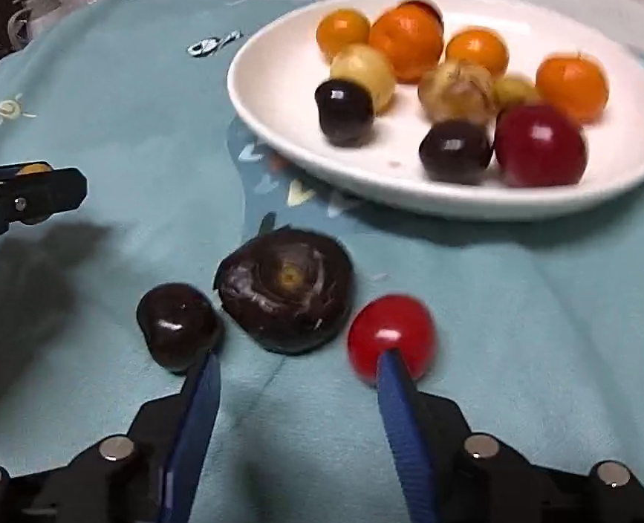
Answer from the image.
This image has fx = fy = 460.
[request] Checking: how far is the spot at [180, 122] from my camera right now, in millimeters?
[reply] 261
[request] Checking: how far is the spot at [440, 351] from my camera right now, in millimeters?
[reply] 151
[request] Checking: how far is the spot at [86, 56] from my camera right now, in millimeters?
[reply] 373
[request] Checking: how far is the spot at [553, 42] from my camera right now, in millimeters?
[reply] 267
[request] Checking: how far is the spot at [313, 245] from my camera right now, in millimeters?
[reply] 159
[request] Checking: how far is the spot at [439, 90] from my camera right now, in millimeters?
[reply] 209
